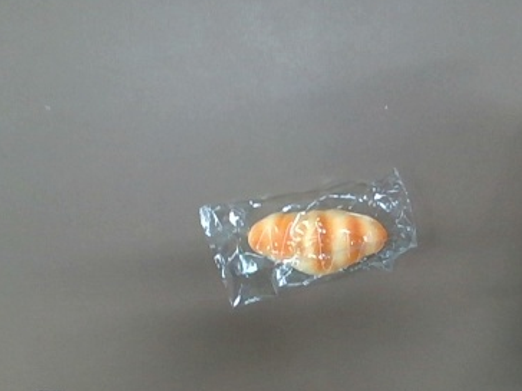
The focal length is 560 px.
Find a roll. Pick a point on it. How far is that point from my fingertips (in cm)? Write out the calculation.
Where the fingertips would meet: at (225, 376), depth: about 16.3 cm
Roll: at (316, 241), depth: about 51.8 cm
Forward = object depth - fingertip depth = 51.8 - 16.3 = 35.5 cm
Right of the fingertips: about 5.8 cm
Down from the fingertips: about -1.2 cm
Total distance = sqrt(forward^2 + right^2 + down^2) = sqrt(35.5^2 + 5.8^2 + (-1.2)^2) = 36.0 cm
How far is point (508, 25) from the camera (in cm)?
52.3
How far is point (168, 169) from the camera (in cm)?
53.8
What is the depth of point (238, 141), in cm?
53.6
